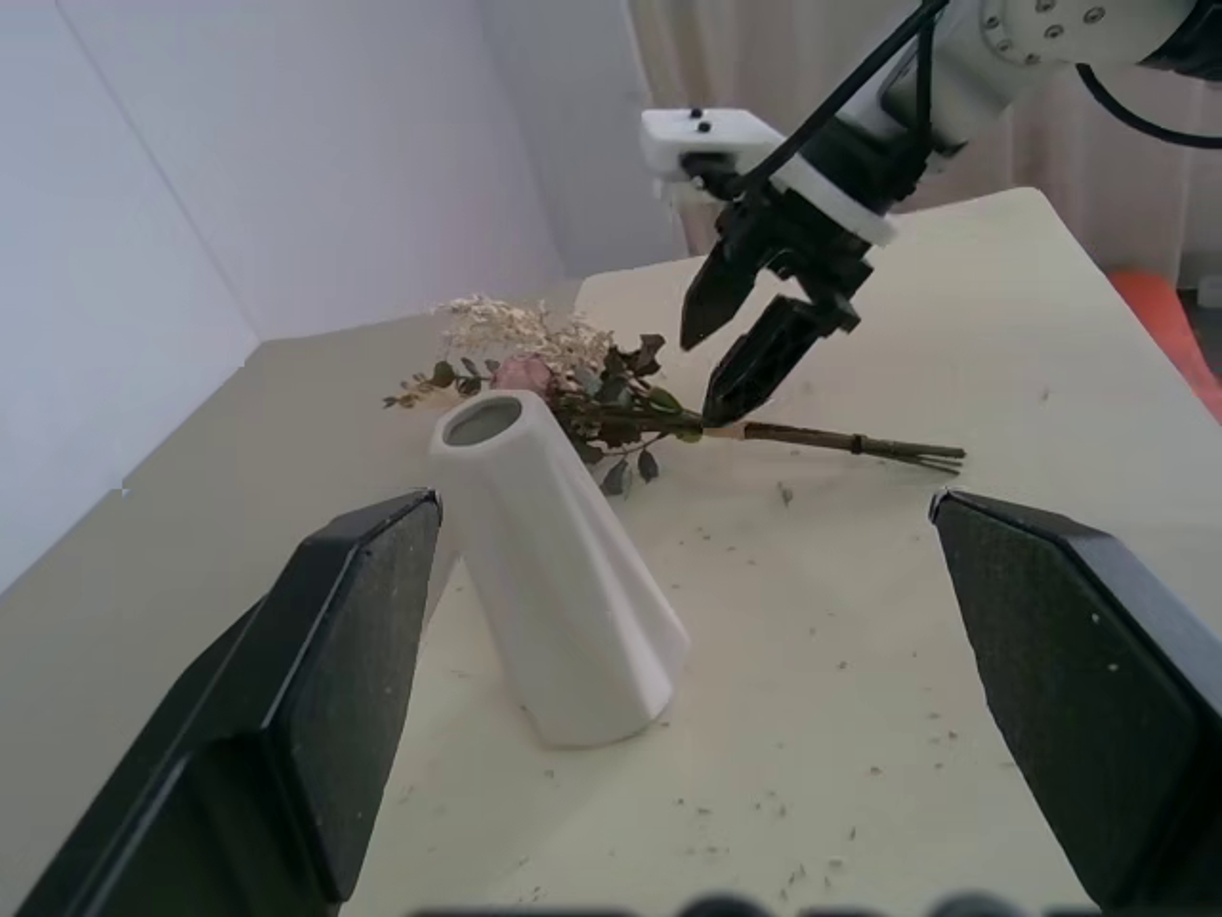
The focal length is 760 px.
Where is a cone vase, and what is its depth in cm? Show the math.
Pixel: (558, 575)
Endpoints: (483, 606), (622, 527)
Span in pixels = √((622 - 483)² + (606 - 527)²) = 160 px
Physical span ≈ 6.2 cm
Depth = focal length × physical span / span in pixels = 760 × 6.2 / 160 = 29.4 cm
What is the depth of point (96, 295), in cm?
69.1
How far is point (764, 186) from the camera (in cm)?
34.1
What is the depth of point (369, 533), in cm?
8.2
